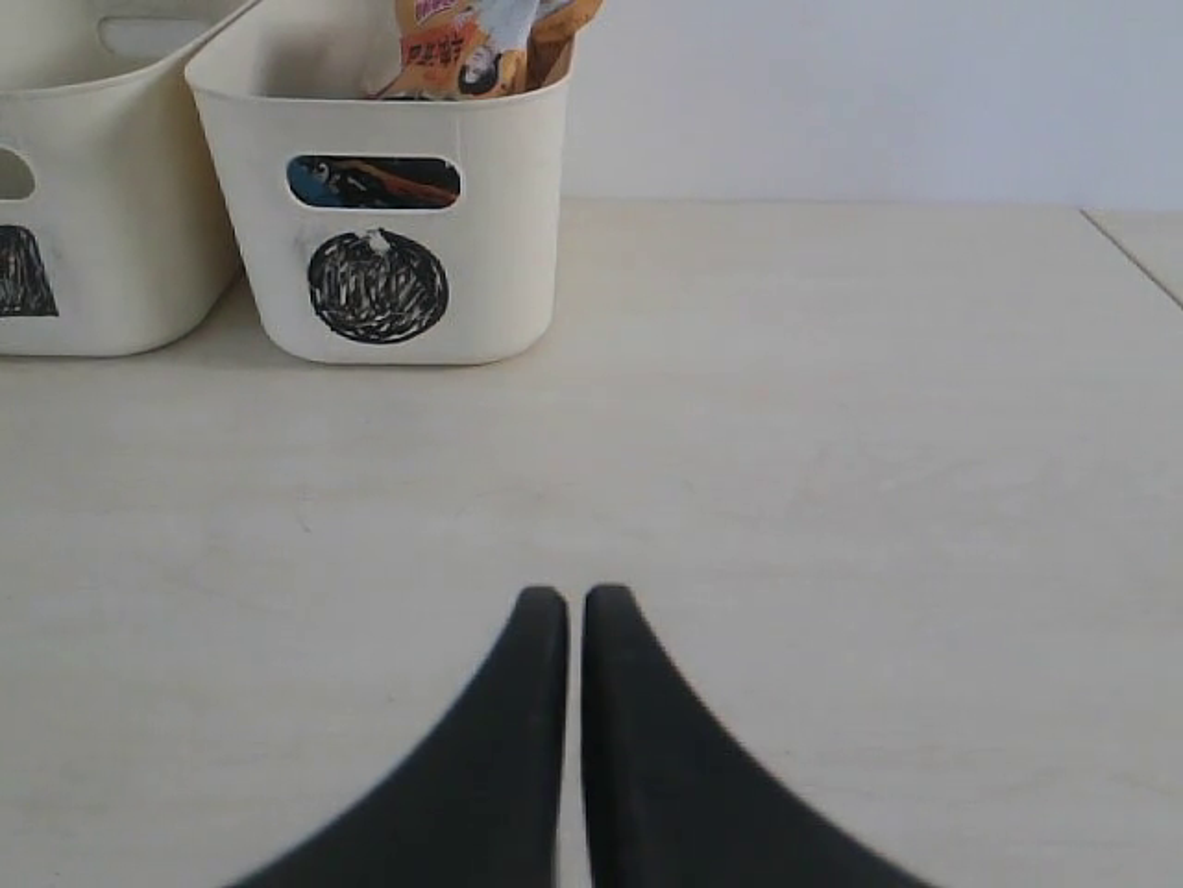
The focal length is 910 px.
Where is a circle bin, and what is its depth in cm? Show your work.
Pixel: (389, 206)
Edge pixels: (220, 182), (559, 182)
Size in the image = 559 - 220 = 339 px
Physical size ~ 15.7 cm
Distance from the camera = focal length * physical size / size in the image = 910 * 15.7 / 339 = 42.1 cm
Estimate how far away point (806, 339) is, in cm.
51.3
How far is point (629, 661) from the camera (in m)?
0.094
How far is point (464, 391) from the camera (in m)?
0.466
